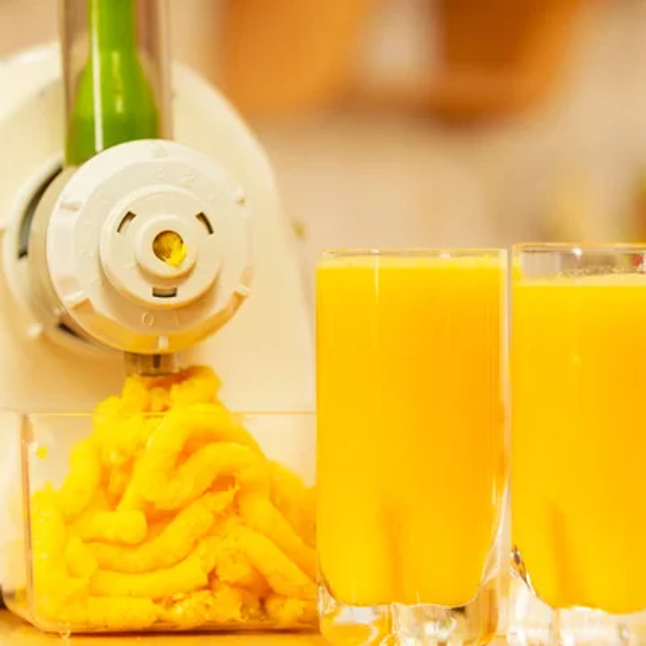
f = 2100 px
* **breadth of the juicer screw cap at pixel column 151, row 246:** 0.074 m
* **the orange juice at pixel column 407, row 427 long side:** 0.114 m
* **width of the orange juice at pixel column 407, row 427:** 0.060 m
